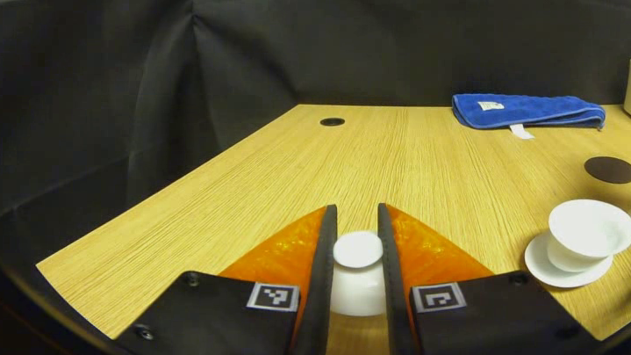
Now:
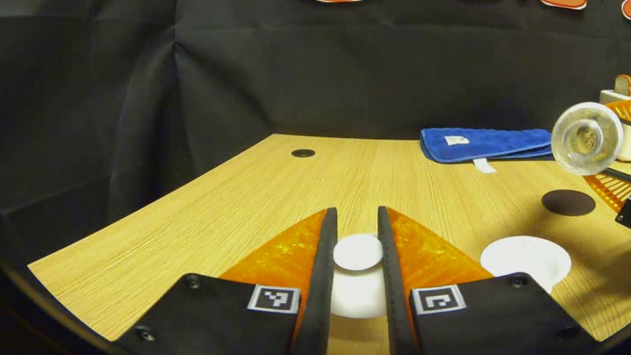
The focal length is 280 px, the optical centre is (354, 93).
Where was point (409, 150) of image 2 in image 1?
[443, 116]
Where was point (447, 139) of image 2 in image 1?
[480, 104]
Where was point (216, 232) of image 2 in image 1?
[247, 208]
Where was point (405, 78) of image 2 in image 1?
[436, 43]
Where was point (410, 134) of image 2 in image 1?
[443, 100]
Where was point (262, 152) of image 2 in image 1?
[289, 123]
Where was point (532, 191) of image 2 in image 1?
[573, 157]
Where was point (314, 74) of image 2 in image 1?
[341, 41]
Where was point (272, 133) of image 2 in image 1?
[298, 103]
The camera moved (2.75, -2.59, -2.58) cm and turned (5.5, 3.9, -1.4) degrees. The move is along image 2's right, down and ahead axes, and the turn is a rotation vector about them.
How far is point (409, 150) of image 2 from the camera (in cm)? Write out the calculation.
Same point in image 1: (443, 116)
Lens distortion: too large to triangulate
Depth by eye ≈ 65.8 cm
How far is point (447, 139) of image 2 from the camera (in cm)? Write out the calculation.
Same point in image 1: (480, 104)
Lens distortion: too large to triangulate
Depth by eye ≈ 64.3 cm
